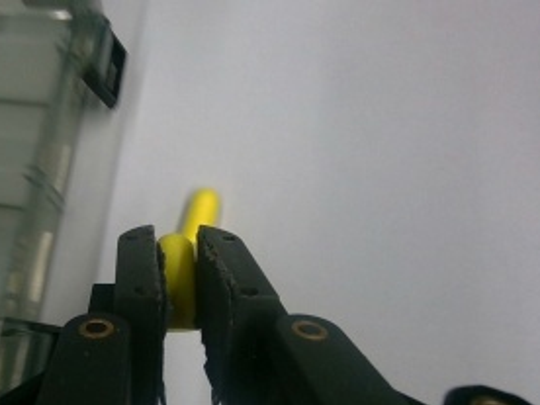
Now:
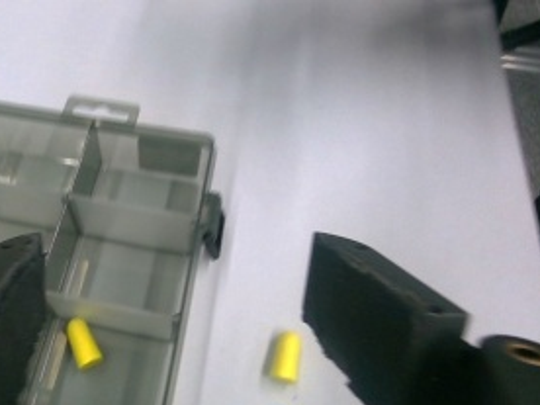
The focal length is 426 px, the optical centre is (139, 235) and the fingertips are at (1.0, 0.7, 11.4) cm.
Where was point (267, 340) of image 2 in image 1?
[181, 203]
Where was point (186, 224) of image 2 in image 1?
[50, 53]
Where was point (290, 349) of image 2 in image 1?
[203, 211]
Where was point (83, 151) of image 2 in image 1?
out of view
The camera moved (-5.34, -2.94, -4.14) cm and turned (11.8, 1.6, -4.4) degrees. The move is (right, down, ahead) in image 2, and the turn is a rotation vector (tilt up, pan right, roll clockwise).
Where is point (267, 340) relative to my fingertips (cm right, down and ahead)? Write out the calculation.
Match in image 1: (181, 203)
Lens distortion: small
With the camera's turn undone = (181, 203) rotated by (-11.8, -1.6, 4.4) degrees = (168, 294)
Disparity in x = 168 - 267 = -99 px
Pixels from centre = 168 - 139 = 29 px
Depth = (focal length * move right - pixels from centre * move ahead) / disparity = (426 * (-5.34) - 29 * (-4.14)) / (-99) = (-2274.84 - (-120.06)) / (-99) = -2154.78 / (-99) = 21.8 cm
Right of the camera = (x - centre x) * depth / focal length = (267 - 139) * 21.8 / 426 = 6.6 cm
Down from the camera = (y - centre y) * depth / focal length = (340 - 235) * 21.8 / 426 = 5.4 cm
From the fingertips = (right, down, depth) - fingertips = (6.6, 5.4, 21.8) - (1.0, 0.7, 11.4) = (5.6, 4.7, 10.4) cm
Is that point where the fingertips would close? no
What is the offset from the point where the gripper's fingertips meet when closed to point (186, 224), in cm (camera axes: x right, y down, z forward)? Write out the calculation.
Match in image 1: (50, 53)
Lens distortion: small
With the camera's turn undone = (50, 53) rotated by (-11.8, -1.6, 4.4) degrees = (54, 143)
Disparity in x = 54 - 186 = -132 px
Pixels from centre = 54 - 139 = -85 px
Depth = (focal length * move right - pixels from centre * move ahead) / disparity = (426 * (-5.34) - (-85) * (-4.14)) / (-132) = (-2274.84 - 351.9) / (-132) = -2626.74 / (-132) = 19.9 cm
Right of the camera = (x - centre x) * depth / focal length = (186 - 139) * 19.9 / 426 = 2.2 cm
Down from the camera = (y - centre y) * depth / focal length = (224 - 235) * 19.9 / 426 = -0.5 cm
From the fingertips = (right, down, depth) - fingertips = (2.2, -0.5, 19.9) - (1.0, 0.7, 11.4) = (1.2, -1.2, 8.5) cm
Is that point where the fingertips would close? no
